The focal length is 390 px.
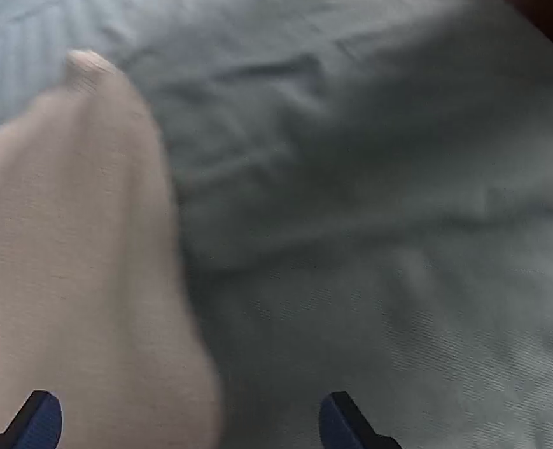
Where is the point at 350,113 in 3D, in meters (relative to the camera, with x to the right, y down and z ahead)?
(0.050, -0.074, 0.250)

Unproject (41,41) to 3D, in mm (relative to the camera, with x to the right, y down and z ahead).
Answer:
(-288, -263, 417)

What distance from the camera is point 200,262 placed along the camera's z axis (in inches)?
8.74

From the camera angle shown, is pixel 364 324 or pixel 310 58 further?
pixel 310 58

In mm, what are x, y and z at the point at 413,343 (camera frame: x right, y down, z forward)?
(72, 56, 186)

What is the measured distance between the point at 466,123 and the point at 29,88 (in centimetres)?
42.6

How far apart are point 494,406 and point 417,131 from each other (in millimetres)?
164

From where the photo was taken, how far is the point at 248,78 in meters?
0.281

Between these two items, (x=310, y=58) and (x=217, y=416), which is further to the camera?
(x=310, y=58)

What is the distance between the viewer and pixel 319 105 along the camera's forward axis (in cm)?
25.7

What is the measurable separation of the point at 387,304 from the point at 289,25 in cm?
23.8

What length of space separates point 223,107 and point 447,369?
21.8 cm

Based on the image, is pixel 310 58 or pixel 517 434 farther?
pixel 310 58

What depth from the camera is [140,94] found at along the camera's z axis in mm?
301

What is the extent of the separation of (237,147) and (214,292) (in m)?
0.098

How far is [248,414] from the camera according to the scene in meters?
0.180

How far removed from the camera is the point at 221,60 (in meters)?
0.297

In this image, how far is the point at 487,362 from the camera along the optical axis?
0.583 feet

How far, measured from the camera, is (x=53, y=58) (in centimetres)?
38.2

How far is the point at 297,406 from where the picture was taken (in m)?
0.179

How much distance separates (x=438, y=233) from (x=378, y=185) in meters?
0.043
